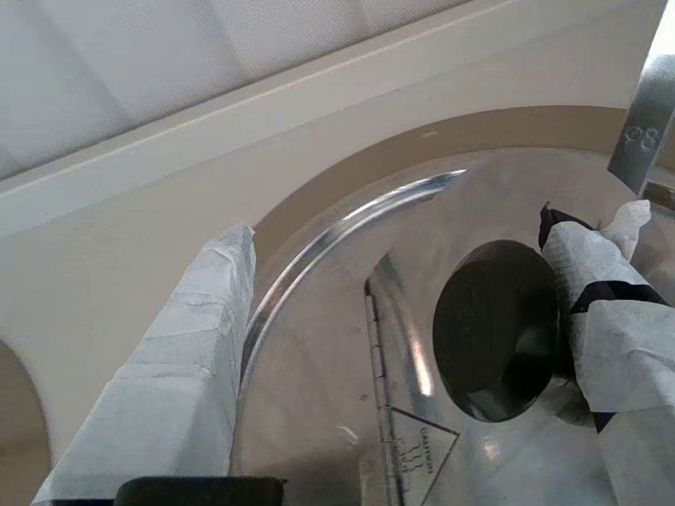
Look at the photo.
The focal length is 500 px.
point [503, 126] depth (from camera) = 0.223 meters.
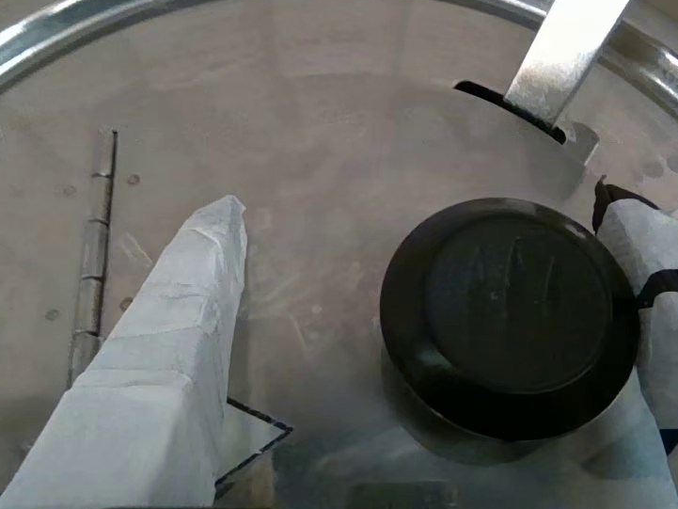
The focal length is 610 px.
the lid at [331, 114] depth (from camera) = 0.156 meters.
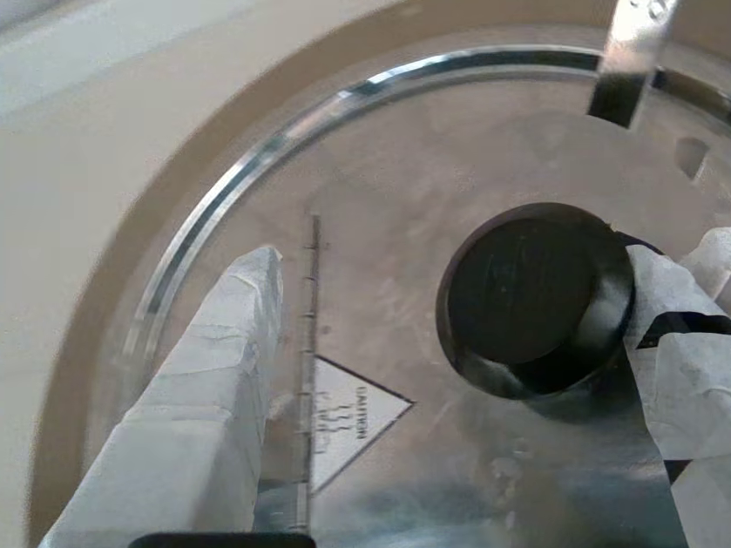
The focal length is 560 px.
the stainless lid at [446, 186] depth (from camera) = 0.194 meters.
